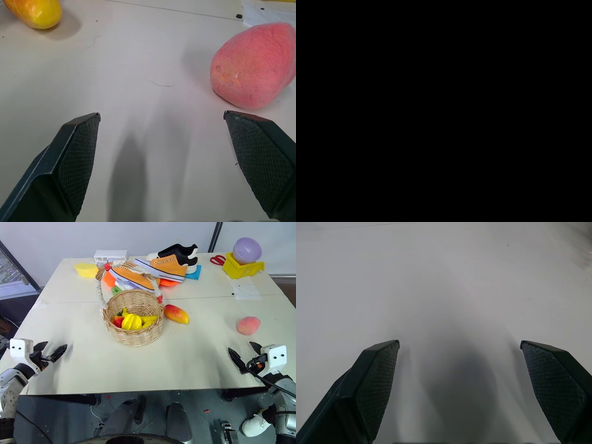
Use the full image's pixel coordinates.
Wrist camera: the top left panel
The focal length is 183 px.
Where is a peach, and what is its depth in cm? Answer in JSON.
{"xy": [255, 64], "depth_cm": 13.6}
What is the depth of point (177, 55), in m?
0.207
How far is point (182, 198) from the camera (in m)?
0.109
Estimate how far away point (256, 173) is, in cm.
7.3
